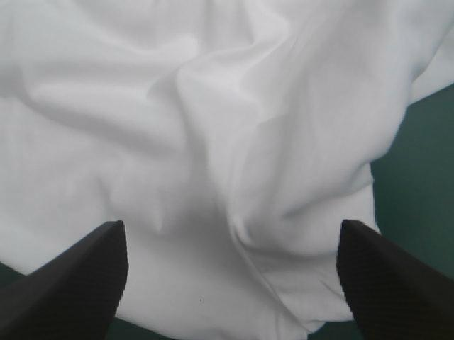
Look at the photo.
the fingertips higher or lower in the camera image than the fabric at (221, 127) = Lower.
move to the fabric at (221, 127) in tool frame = Left: 0.5 cm / up: 1.5 cm / forward: 9.3 cm.
